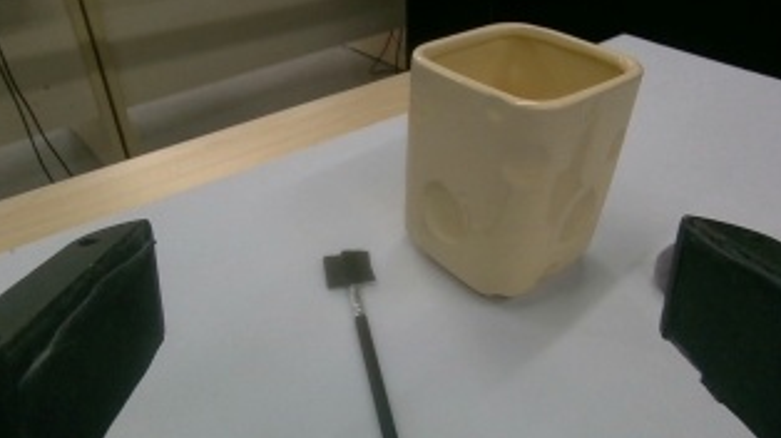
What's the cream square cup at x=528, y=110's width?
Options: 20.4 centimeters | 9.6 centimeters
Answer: 9.6 centimeters
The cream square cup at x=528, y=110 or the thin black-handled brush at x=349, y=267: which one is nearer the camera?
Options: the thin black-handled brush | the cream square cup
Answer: the cream square cup
